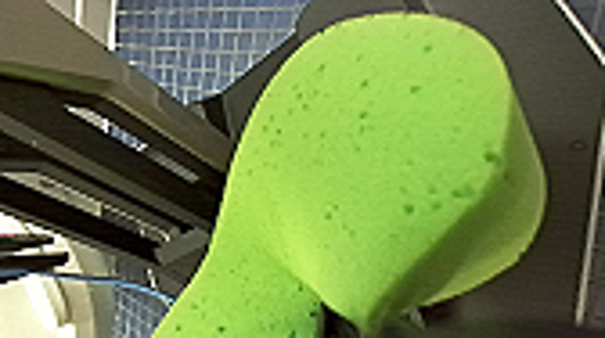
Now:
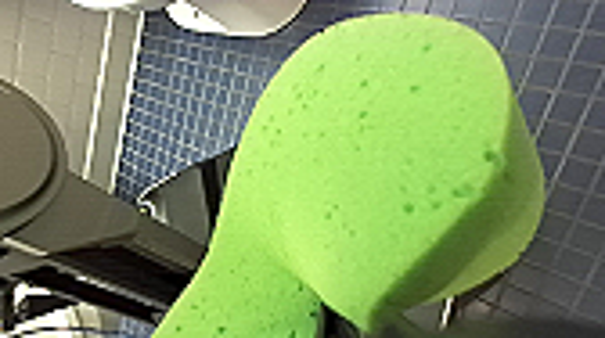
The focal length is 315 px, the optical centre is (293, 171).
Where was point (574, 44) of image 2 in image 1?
out of view
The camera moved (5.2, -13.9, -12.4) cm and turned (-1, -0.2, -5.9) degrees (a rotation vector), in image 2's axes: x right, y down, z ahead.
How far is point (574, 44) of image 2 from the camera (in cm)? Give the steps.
In image 1: out of view, so can't triangulate
Depth by eye ≈ 54.1 cm
